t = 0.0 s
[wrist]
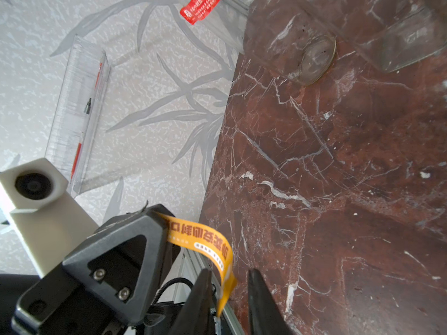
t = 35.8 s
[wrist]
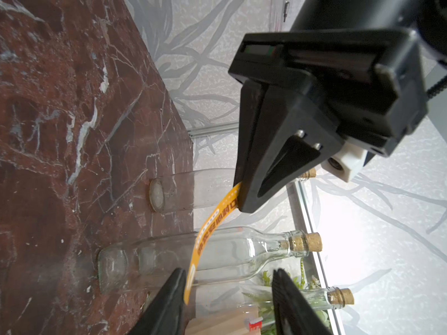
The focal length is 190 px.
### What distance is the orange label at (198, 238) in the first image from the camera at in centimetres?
About 11.4cm.

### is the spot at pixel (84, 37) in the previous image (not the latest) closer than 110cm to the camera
Yes.

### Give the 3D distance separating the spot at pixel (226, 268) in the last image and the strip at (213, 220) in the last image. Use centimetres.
About 13.6cm.

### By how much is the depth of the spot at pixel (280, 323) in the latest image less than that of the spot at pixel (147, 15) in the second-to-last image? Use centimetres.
44.9cm.

